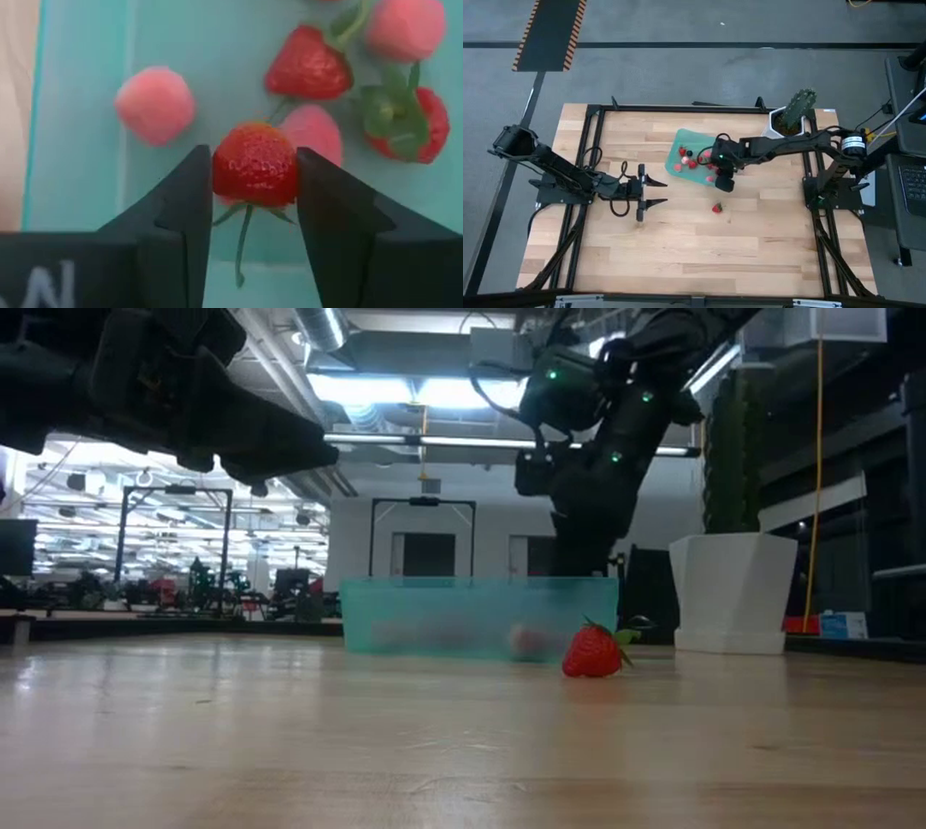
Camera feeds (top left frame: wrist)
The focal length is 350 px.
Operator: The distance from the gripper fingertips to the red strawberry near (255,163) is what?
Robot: I'd put it at 2 centimeters.
